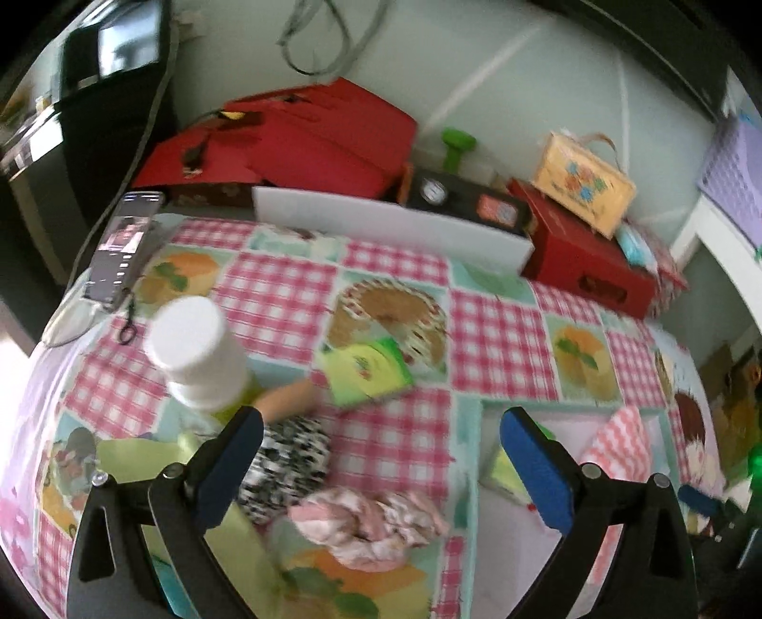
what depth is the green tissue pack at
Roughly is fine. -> 0.22 m
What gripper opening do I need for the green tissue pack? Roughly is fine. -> 0.06 m
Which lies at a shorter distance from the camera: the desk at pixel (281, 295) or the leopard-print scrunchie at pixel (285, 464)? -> the leopard-print scrunchie
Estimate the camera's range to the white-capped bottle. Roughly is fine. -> 0.13 m
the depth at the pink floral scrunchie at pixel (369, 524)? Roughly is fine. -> 0.15 m
